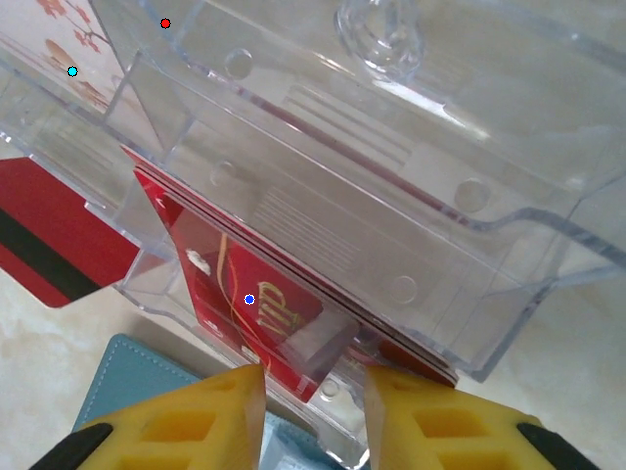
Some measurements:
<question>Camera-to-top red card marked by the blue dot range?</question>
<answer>100 mm</answer>
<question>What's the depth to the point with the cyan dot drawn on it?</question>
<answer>109 mm</answer>
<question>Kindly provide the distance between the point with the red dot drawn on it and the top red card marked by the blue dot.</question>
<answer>146 mm</answer>
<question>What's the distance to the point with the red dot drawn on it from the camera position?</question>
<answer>174 mm</answer>
